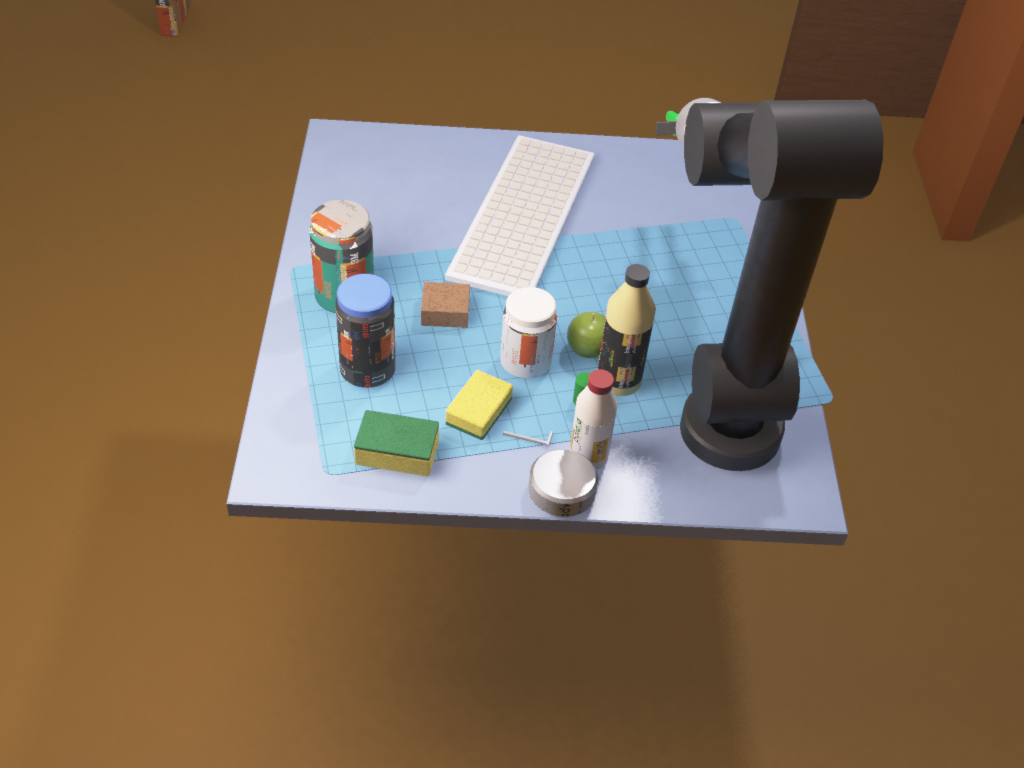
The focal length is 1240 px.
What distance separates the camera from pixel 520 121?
333.6 centimetres

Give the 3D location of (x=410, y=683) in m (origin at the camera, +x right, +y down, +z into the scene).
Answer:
(-0.179, 0.528, 2.193)

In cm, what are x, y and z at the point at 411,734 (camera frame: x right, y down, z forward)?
(-17.2, 59.9, 212.8)

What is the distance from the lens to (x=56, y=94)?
330.0 centimetres

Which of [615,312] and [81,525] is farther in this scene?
[81,525]

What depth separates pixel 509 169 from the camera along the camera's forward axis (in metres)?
1.961

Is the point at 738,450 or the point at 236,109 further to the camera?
the point at 236,109

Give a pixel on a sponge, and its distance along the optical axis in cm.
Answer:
(396, 443), 154.4 cm

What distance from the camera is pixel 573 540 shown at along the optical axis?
242.0 centimetres

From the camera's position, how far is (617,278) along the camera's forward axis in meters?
1.829

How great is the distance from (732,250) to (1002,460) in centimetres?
107.8

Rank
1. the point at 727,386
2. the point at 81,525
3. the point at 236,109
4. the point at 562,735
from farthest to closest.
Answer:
the point at 236,109 → the point at 81,525 → the point at 562,735 → the point at 727,386

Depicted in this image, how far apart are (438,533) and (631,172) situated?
2.699ft

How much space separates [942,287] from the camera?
9.779 ft

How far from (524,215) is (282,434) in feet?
1.754

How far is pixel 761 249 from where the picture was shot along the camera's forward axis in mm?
1367

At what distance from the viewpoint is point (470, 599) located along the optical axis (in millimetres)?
2316

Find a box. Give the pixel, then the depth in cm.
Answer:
(445, 304), 172.8 cm

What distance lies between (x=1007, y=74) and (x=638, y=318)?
1625 mm
